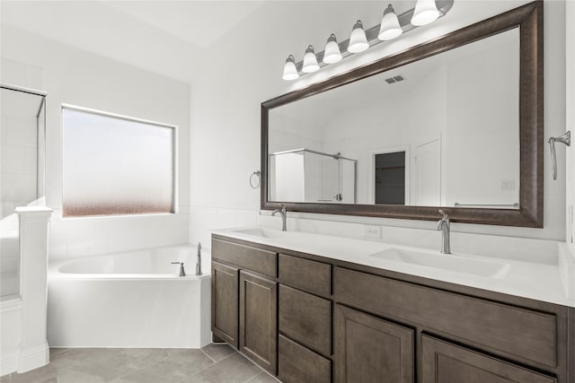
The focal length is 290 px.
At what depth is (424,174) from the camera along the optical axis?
155cm

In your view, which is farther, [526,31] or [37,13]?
[37,13]

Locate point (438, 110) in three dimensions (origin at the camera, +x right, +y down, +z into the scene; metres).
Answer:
(0.79, -0.42, 1.50)

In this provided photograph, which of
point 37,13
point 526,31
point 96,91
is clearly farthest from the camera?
point 96,91

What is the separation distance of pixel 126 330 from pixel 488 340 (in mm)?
2399

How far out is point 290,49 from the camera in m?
2.35

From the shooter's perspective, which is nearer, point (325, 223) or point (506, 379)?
point (506, 379)

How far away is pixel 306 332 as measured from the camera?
1.50 metres

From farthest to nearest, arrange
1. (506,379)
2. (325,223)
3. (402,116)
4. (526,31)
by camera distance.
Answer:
1. (325,223)
2. (402,116)
3. (526,31)
4. (506,379)

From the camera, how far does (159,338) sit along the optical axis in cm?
225

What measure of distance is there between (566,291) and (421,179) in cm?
83

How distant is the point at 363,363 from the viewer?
1.25 meters

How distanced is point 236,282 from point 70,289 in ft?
4.45

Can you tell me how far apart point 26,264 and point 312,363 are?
205cm

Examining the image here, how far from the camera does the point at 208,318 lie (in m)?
2.30

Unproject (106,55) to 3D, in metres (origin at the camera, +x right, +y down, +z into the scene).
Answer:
(-1.85, -1.39, 2.93)

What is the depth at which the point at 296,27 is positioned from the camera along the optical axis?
90.5 inches

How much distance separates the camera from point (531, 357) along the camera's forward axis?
838 millimetres

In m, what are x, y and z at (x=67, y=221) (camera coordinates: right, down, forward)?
(-2.10, 0.28, 2.74)

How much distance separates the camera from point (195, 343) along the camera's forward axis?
225 centimetres

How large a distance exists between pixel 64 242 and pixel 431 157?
126 inches

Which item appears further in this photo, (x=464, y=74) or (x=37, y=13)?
(x=37, y=13)

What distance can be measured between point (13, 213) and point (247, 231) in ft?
6.02
